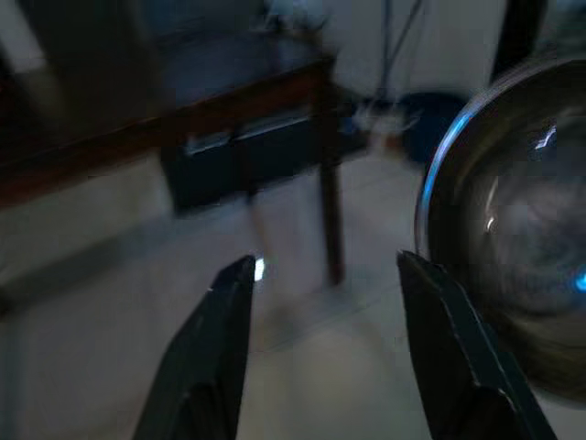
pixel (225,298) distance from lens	8.4 cm
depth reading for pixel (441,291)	8.5 cm
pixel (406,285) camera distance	10.9 cm
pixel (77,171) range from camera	56.1 cm
